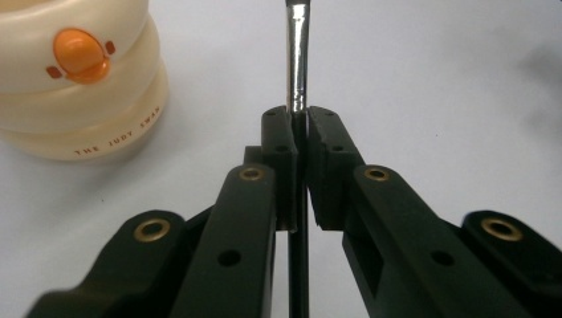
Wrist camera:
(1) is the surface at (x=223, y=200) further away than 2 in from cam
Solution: yes
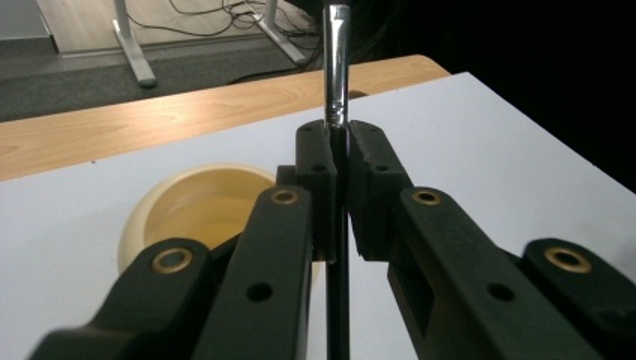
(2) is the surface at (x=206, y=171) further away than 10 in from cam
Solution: no
